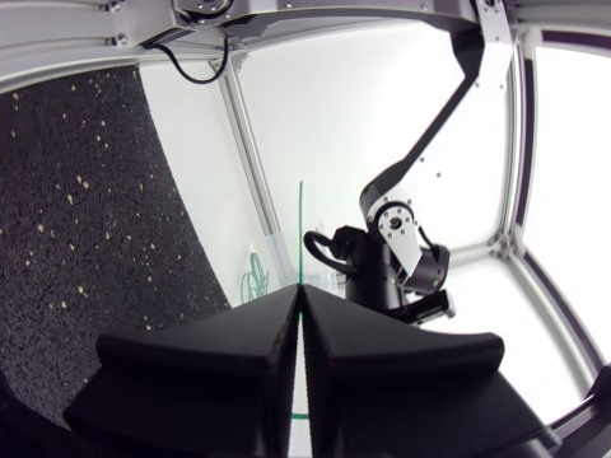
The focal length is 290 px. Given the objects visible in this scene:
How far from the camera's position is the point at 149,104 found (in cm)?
30.7

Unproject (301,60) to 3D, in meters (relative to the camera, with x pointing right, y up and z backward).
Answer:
(-0.010, 0.389, -0.589)

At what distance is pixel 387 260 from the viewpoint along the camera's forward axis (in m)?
0.304

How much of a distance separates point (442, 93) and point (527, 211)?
45.0cm

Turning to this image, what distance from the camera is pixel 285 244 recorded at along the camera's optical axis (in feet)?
2.023

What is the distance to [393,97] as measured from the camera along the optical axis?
63.1cm

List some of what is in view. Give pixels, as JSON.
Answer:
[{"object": "tie", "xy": [299, 223]}, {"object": "transparent bin", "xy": [269, 255]}]

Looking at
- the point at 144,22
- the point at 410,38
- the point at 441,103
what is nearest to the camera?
the point at 144,22

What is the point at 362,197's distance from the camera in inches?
12.66

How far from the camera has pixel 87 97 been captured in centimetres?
18.2

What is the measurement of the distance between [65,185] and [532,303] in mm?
1022

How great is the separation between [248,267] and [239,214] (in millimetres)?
118

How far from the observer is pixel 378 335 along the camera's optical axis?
0.053 m

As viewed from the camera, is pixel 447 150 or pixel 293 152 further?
pixel 293 152

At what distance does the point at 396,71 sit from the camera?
0.595m

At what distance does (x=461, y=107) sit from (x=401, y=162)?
87 mm

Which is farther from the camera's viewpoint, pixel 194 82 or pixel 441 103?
pixel 441 103

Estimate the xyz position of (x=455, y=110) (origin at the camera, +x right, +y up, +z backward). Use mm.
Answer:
(148, 116, -241)
